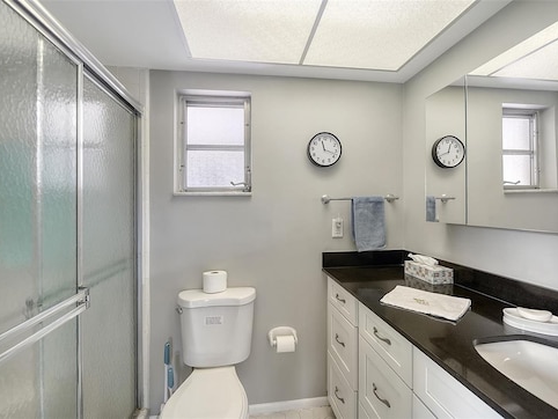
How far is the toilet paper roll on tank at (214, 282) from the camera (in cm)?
166.5
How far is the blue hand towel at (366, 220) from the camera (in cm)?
187.2
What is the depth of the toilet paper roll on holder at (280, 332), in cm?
181.3
